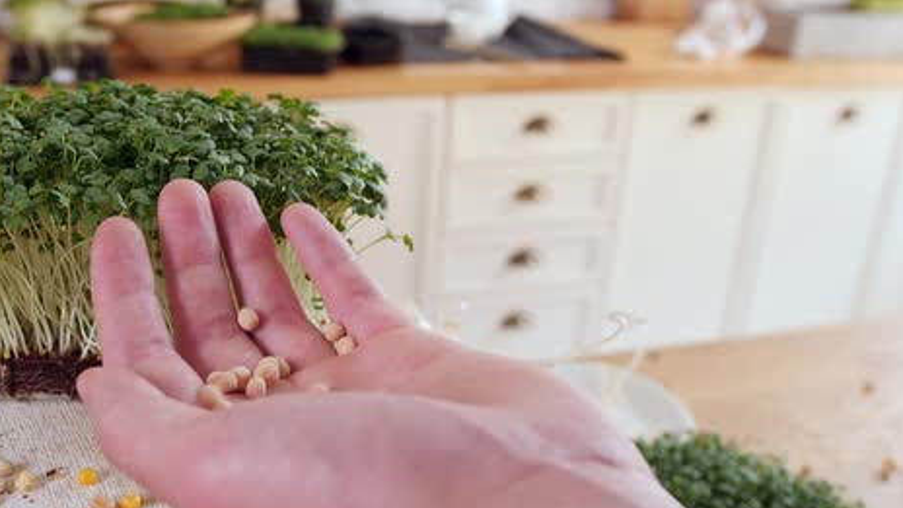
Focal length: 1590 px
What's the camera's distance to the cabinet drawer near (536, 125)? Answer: 3.99m
